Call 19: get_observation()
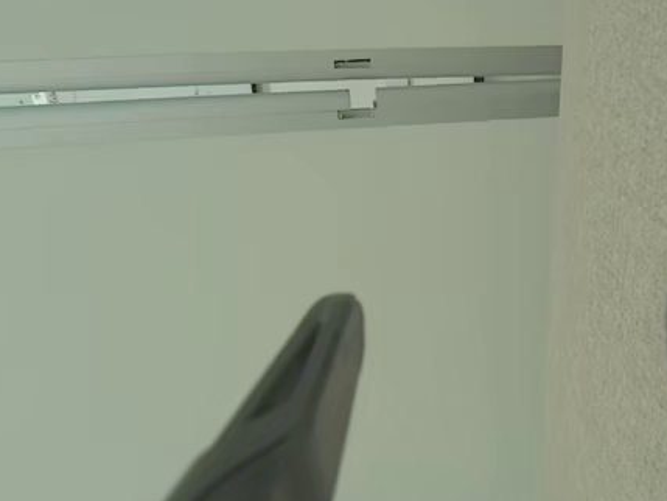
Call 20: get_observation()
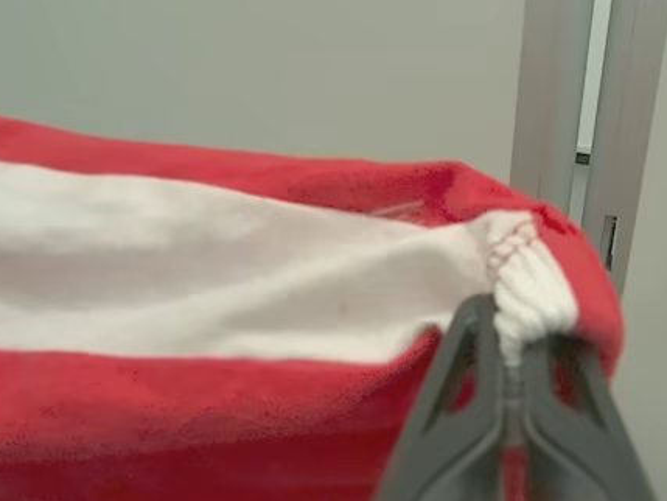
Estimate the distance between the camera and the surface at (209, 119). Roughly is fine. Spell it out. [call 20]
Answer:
Fifty-two centimetres.
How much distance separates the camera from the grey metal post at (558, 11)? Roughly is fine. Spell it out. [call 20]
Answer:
Forty-one centimetres.
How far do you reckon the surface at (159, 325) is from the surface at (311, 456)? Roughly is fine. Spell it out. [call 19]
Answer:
Seventy-nine centimetres.
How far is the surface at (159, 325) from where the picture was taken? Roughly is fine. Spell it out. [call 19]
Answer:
Eighty-six centimetres.
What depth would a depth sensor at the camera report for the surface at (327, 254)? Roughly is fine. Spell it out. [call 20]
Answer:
Fourteen centimetres.
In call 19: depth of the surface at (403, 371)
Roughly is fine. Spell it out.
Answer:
Ninety-one centimetres.
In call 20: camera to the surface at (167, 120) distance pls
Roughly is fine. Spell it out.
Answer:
Fifty-three centimetres.
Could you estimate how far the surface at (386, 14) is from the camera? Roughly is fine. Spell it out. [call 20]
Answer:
Forty-five centimetres.
